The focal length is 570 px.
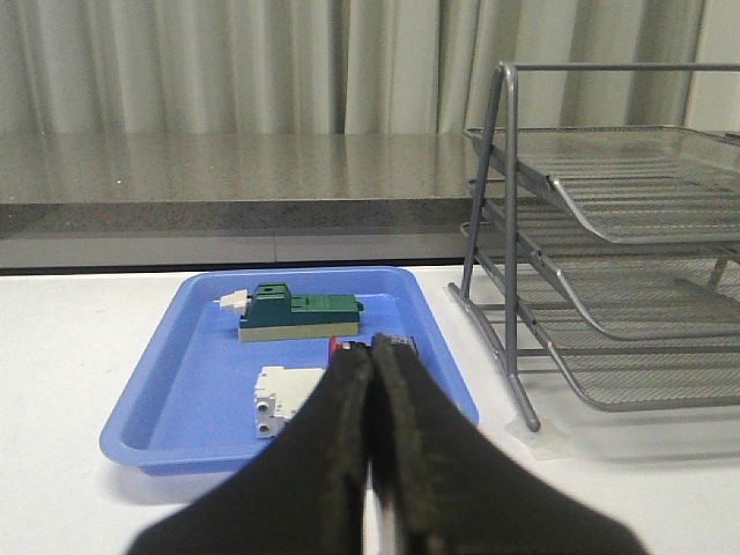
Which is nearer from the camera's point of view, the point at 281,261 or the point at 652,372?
the point at 652,372

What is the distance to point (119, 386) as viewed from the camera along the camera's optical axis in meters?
0.498

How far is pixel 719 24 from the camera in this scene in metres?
1.190

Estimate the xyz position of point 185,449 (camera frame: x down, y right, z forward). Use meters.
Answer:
(0.130, -0.122, 0.377)

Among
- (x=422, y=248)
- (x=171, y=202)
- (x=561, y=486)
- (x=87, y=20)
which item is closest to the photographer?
(x=561, y=486)

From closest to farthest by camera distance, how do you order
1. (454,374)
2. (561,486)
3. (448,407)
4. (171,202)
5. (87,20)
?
(448,407)
(561,486)
(454,374)
(171,202)
(87,20)

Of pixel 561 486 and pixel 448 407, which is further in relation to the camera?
pixel 561 486

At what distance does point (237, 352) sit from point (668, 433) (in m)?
0.377

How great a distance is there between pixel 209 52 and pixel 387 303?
36.39 inches

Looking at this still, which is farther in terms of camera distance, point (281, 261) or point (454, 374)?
point (281, 261)

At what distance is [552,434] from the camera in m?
0.441

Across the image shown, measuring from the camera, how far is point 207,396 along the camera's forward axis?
1.571ft

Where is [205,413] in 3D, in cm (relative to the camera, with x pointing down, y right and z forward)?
(13.0, -13.3, 45.7)

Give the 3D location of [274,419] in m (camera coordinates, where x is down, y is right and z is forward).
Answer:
(0.122, -0.070, 0.415)

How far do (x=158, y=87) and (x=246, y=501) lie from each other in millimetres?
1427

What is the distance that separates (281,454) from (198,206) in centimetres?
68.6

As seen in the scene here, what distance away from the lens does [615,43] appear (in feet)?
3.971

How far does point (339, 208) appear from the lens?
74.4 cm

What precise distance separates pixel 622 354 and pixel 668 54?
95.6 cm

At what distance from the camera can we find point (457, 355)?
0.555 m

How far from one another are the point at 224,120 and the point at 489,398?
1.088 m

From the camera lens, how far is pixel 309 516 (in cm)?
6.3

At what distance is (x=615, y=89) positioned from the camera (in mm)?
1484
